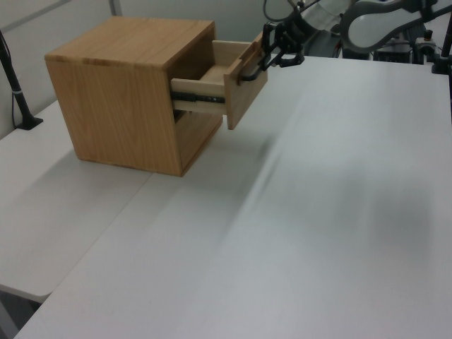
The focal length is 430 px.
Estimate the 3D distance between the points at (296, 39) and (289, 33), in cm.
2.3
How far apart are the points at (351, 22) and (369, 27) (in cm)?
3.6
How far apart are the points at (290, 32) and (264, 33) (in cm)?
8.1
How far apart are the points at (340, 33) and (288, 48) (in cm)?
17.5
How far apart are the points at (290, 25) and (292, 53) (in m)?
0.077
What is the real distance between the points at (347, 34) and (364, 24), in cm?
4.1
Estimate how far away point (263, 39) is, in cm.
106.5
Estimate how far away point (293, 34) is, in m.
0.996
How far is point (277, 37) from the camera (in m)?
1.047
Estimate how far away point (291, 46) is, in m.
1.042
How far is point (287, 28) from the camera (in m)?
1.000
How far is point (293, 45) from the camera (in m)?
1.039
